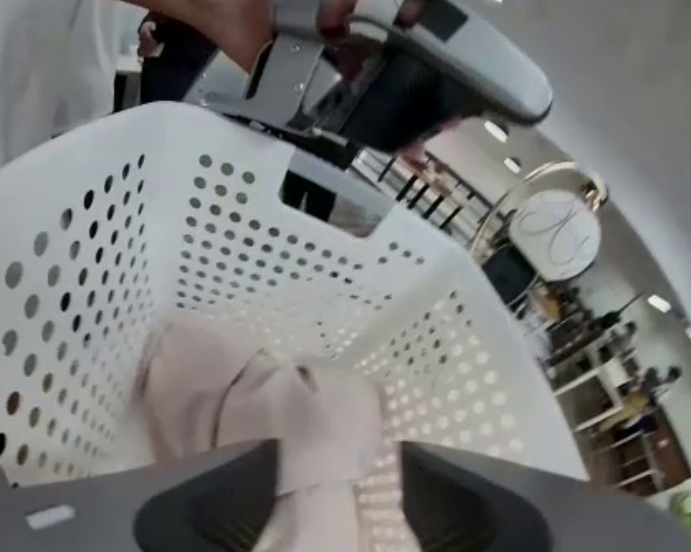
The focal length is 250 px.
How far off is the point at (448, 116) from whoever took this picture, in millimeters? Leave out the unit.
134

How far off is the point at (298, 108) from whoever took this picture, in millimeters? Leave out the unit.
132

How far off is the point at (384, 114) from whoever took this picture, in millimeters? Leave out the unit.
151

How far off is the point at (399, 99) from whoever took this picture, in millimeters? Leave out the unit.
142

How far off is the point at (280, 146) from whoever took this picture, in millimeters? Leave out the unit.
173

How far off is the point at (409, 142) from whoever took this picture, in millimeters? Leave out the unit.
153

